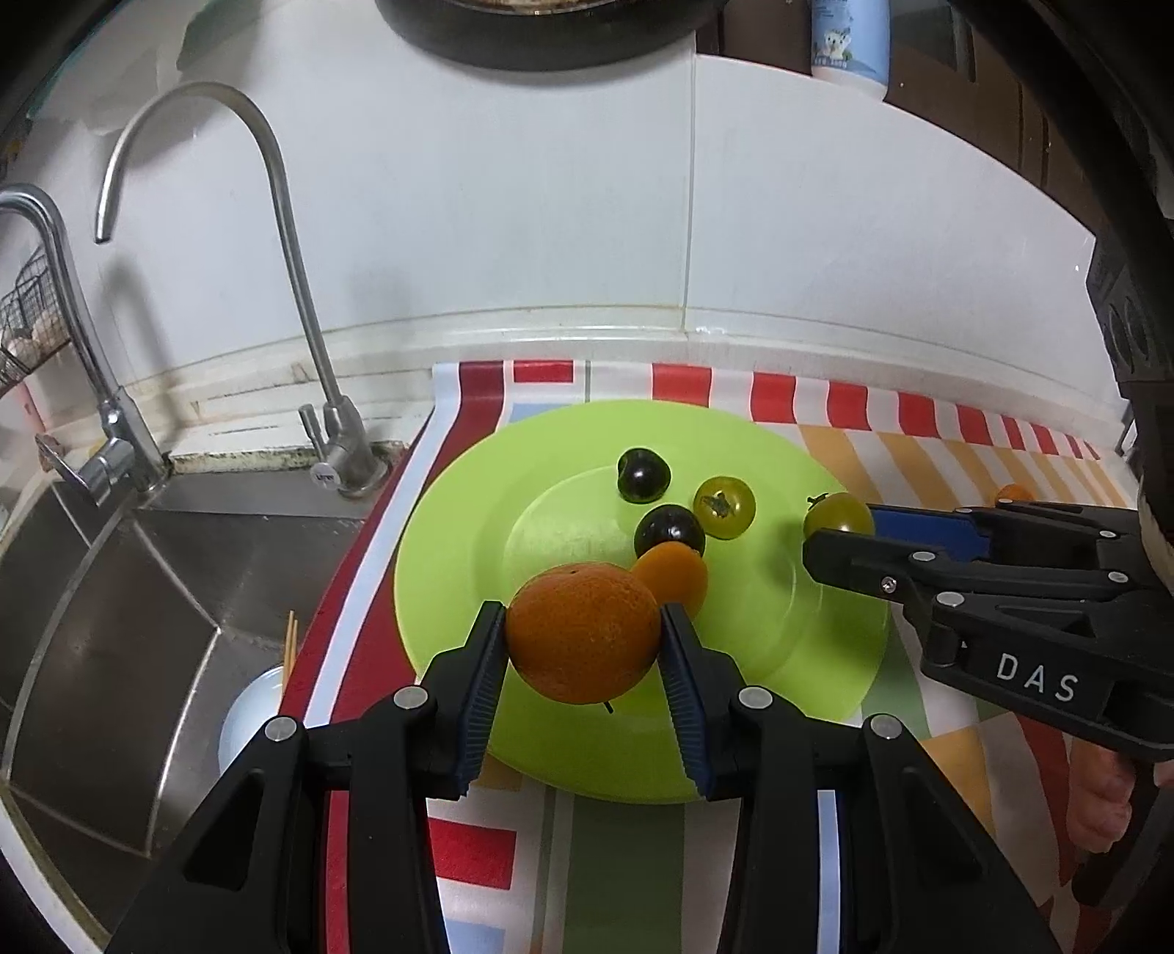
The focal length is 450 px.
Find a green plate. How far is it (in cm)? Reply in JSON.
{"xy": [527, 501], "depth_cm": 22.7}
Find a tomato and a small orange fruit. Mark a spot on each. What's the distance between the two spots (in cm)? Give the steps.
Tomato: at (723, 505), depth ≈ 19.4 cm
Small orange fruit: at (585, 624), depth ≈ 9.9 cm
Gap in the image plane ≈ 6.7 cm
Depth gap = 19.4 − 9.9 = 9.5 cm
Total distance = √(gap in the image plane² + depth gap²) = √(6.7² + 9.5²) = 11.6 cm
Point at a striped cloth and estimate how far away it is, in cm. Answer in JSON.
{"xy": [540, 869], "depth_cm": 10.9}
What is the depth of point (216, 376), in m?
0.314
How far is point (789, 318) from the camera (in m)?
0.289
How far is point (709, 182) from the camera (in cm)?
22.6
